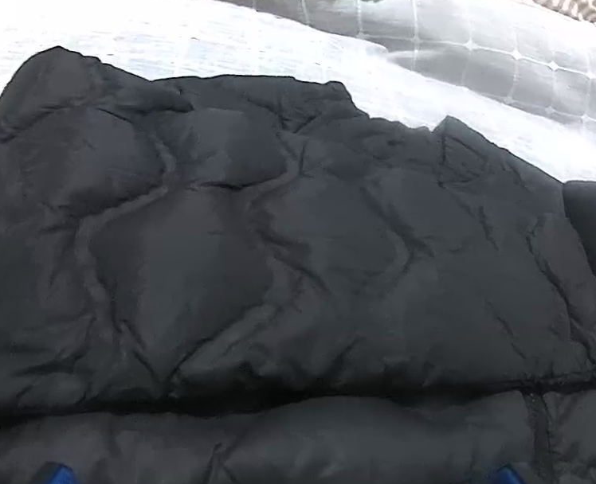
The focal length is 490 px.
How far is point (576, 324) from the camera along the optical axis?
25.6 cm

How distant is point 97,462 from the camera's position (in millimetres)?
130

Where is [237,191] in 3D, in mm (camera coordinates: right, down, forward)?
(-26, -23, 215)

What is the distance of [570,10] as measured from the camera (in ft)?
2.240

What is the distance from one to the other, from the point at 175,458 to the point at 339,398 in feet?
0.219

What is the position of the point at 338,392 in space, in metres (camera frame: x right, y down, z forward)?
(0.015, 0.056, 0.177)

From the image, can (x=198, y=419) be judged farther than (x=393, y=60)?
No

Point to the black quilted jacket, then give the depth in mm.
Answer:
(270, 325), 173 mm

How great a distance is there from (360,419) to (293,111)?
24.0cm

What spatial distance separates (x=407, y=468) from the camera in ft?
0.540

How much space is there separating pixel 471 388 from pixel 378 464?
0.211ft

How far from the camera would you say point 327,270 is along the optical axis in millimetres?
199

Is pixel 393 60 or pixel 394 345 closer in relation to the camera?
pixel 394 345

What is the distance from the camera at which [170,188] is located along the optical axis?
7.89 inches

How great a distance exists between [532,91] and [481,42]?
10.4cm

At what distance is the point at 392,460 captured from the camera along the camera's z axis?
164 mm

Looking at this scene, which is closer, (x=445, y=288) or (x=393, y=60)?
(x=445, y=288)

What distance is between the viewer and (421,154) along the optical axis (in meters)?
0.386
